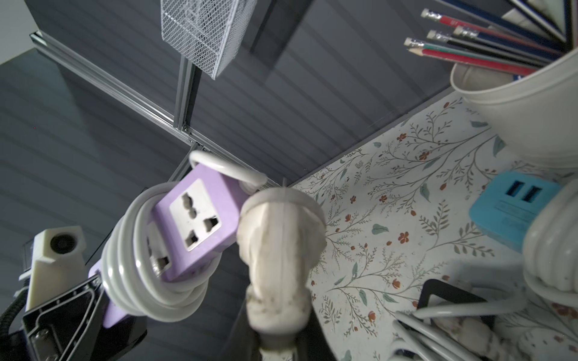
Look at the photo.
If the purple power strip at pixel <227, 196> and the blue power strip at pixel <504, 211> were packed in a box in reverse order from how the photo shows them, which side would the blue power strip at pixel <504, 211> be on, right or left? left
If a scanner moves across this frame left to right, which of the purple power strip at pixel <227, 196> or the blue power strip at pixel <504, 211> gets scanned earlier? the purple power strip
